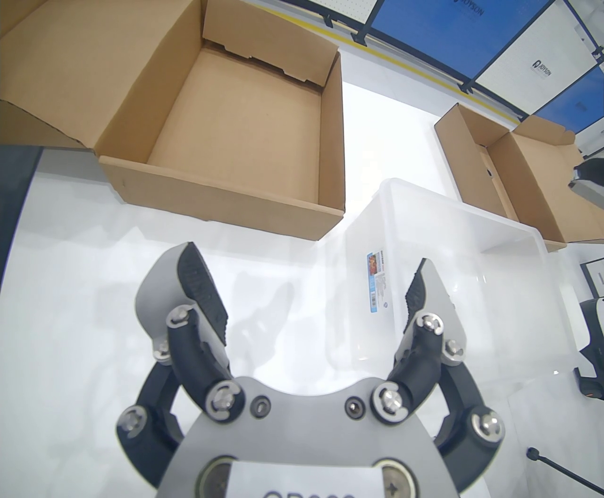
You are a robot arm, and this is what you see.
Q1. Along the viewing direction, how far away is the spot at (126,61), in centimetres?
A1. About 21.4cm.

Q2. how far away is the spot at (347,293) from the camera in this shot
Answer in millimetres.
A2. About 272mm.

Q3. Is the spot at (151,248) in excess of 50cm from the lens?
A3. No.

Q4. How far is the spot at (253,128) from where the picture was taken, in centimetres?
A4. About 31.7cm.

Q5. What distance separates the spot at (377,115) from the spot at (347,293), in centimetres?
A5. About 37.8cm.

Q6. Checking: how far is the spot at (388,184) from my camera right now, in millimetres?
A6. About 223mm.

